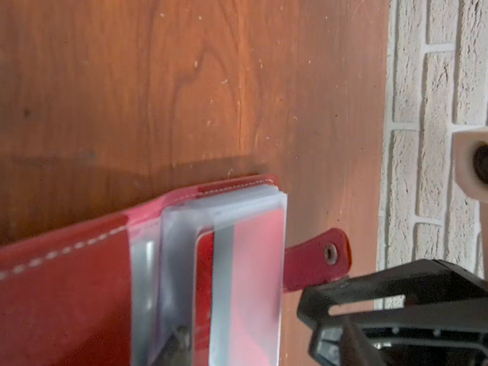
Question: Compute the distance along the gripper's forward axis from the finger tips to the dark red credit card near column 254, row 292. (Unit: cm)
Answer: 2.6

